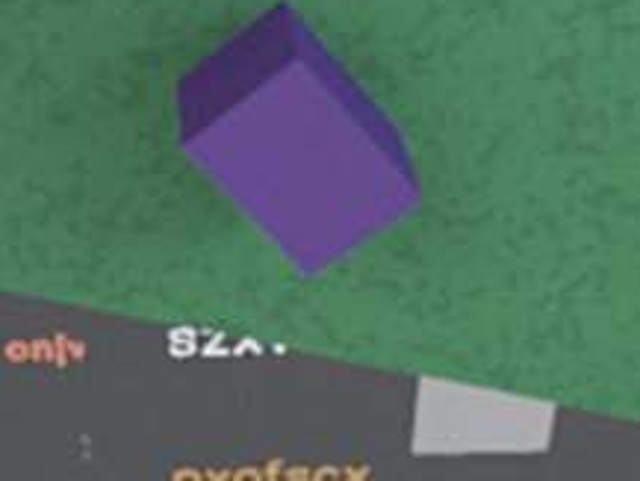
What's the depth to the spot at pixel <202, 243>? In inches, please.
approx. 9.5in
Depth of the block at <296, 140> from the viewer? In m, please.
approx. 0.206m
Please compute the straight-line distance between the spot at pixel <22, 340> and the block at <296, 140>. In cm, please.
approx. 7.5cm
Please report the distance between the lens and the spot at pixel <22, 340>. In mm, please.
approx. 248mm
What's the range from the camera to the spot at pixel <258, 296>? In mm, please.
approx. 248mm
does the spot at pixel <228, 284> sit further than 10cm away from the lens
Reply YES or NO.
YES
